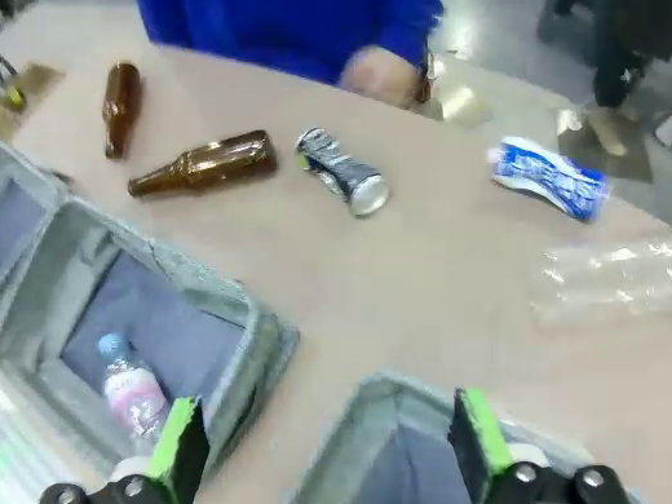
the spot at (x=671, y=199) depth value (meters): 1.350
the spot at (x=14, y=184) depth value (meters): 0.650
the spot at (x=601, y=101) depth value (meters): 1.278
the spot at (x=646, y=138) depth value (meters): 1.467
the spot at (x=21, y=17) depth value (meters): 2.920
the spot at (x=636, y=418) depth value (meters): 0.380
